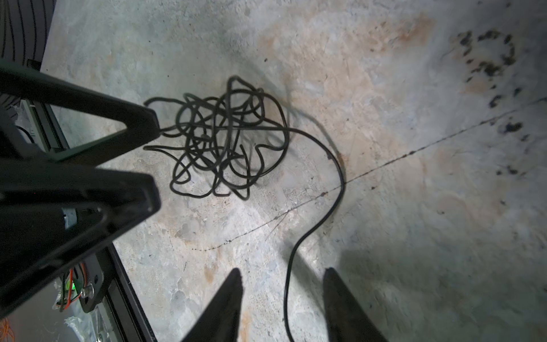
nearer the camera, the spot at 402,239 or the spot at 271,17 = spot at 402,239
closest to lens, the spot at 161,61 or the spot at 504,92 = spot at 504,92
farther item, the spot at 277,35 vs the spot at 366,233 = spot at 277,35
